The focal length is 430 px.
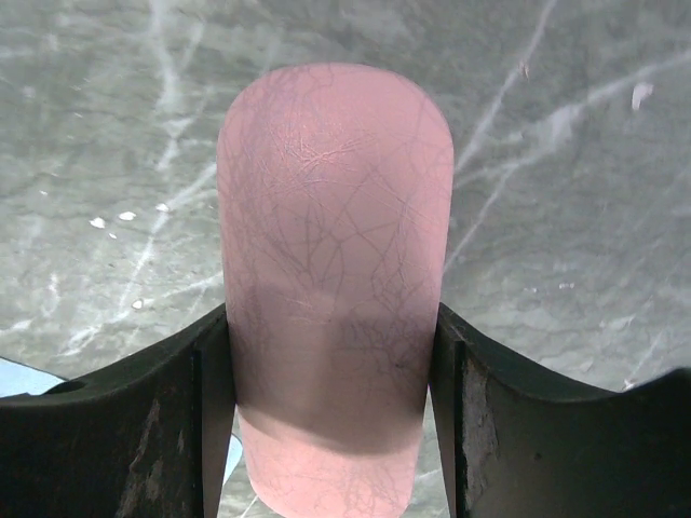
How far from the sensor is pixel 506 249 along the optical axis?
0.180m

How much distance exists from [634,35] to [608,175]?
5.1 cm

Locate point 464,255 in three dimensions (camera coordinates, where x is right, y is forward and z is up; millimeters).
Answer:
(47, 178, 0)

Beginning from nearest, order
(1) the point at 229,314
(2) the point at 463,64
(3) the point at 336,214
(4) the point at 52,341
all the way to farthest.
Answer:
1. (3) the point at 336,214
2. (1) the point at 229,314
3. (2) the point at 463,64
4. (4) the point at 52,341

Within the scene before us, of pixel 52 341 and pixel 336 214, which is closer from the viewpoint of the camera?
pixel 336 214

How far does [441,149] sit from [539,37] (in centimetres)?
8.2

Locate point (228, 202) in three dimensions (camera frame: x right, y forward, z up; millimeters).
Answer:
(-31, 106, 13)

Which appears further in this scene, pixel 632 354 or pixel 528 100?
pixel 632 354

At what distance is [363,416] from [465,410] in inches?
1.34

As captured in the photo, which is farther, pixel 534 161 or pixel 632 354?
pixel 632 354

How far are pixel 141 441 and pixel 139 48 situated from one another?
12.1 cm

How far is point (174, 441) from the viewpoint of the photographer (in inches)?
3.40

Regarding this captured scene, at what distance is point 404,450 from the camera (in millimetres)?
128

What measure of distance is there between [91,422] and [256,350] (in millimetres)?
54

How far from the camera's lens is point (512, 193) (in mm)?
170

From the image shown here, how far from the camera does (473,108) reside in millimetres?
155

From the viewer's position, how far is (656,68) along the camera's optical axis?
157mm

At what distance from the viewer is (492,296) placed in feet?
0.616

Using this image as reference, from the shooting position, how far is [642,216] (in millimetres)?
181

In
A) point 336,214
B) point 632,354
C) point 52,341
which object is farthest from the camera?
point 632,354

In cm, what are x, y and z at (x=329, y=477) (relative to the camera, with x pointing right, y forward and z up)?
(-0.7, 12.3, -6.5)

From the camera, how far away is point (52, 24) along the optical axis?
13.0 cm

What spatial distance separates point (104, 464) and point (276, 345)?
0.167 feet
